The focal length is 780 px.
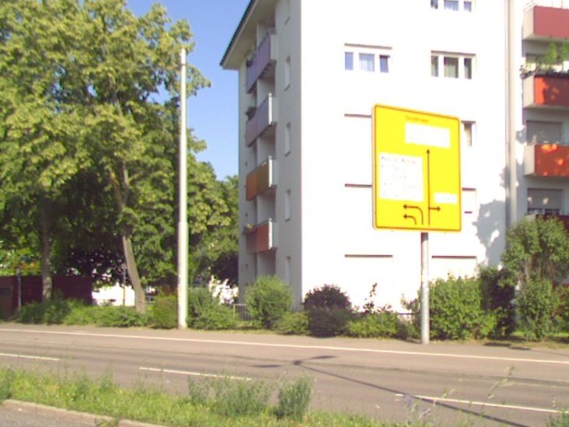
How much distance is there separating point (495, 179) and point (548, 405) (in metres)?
21.5

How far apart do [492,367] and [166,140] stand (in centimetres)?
1799

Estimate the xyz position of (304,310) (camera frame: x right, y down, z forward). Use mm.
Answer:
(639, 3040, 24672)

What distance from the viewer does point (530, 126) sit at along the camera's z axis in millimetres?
31299

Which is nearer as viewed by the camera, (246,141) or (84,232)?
(84,232)

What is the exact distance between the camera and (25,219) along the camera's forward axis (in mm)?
34523

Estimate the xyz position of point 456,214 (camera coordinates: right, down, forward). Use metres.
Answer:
(4.42, 0.02, 19.79)

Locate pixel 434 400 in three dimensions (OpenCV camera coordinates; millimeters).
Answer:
(2157, 2613, 10935)

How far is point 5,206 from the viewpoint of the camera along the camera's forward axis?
99.1 ft

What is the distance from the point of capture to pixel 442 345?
19855mm

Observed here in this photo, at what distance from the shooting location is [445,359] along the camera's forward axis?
16665 millimetres

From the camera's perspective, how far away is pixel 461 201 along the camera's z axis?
785 inches

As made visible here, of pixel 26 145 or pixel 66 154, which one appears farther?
pixel 26 145

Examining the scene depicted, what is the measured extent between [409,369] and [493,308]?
6.25 m

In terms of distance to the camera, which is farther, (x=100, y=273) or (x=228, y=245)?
(x=228, y=245)

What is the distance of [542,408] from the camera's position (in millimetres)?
10133

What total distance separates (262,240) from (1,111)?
12032 mm

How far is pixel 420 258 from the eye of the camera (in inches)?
1187

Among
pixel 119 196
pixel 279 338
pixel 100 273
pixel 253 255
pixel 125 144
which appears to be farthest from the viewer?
pixel 100 273

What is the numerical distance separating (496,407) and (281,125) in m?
23.9

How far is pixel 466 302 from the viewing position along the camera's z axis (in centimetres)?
1951

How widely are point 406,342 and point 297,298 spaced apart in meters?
9.41

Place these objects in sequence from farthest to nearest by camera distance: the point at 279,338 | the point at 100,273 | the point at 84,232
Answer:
the point at 100,273
the point at 84,232
the point at 279,338
